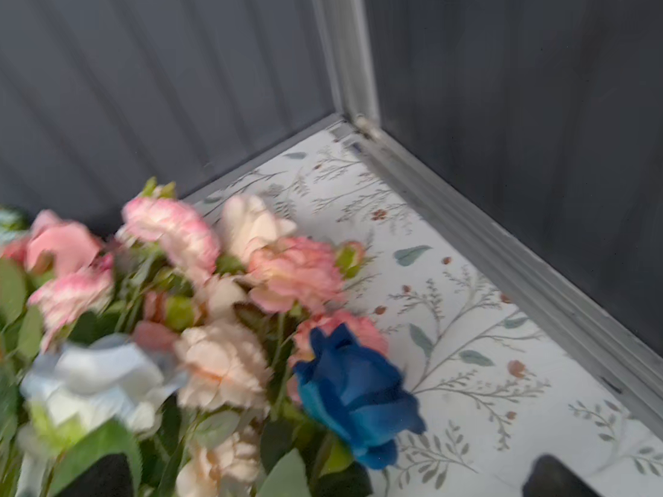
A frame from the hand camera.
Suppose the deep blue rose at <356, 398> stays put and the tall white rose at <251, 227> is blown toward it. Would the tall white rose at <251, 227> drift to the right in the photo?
Yes
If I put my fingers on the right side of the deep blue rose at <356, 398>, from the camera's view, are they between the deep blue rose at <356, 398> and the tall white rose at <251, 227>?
No
